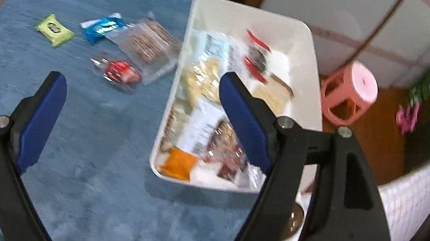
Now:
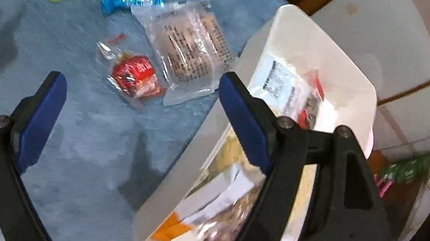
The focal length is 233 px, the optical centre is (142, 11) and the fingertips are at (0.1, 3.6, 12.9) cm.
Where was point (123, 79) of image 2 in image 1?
[113, 74]
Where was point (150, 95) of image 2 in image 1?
[133, 80]
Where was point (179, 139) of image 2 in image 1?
[162, 104]
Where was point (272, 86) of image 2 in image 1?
[213, 50]
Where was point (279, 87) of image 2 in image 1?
[219, 49]
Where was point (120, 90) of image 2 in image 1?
[113, 84]
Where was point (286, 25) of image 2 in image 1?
[206, 9]
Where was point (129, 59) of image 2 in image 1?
[113, 62]
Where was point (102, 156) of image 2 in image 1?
[116, 130]
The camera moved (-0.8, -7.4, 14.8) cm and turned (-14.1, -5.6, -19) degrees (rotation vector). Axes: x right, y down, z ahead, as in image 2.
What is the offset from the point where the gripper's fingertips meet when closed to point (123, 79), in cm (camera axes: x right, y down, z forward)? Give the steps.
Same point in image 1: (113, 74)
Lens distortion: small
Corrected for the turn = (113, 74) rotated by (14.1, 5.6, 19) degrees = (127, 7)
Shift in y = 7 - 79 = -72 px
Pixels from centre = 7 - 11 = -4 px
Depth = (focal length * move down - pixels from centre * move ahead) / shift = (233 * (-7.4) - (-4) * 14.8) / (-72) = (-1724.2 - (-59.2)) / (-72) = -1665 / (-72) = 23.1 cm
Right of the camera ~ -1.9 cm
Down from the camera ~ 7.0 cm
From the fingertips = (right, down, depth) - fingertips = (-1.9, 7.0, 23.1) - (0.1, 3.6, 12.9) = (-2.0, 3.4, 10.2) cm
Would the fingertips close on that exact spot? no
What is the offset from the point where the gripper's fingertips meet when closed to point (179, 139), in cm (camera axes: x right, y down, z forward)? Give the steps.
Same point in image 1: (162, 104)
Lens distortion: too large to triangulate
Depth ~ 22.9 cm
Right of the camera ~ 4.1 cm
Down from the camera ~ 14.2 cm
From the fingertips = (right, down, depth) - fingertips = (4.1, 14.2, 22.9) - (0.1, 3.6, 12.9) = (4.0, 10.6, 10.0) cm
Would the fingertips close on that exact spot? no
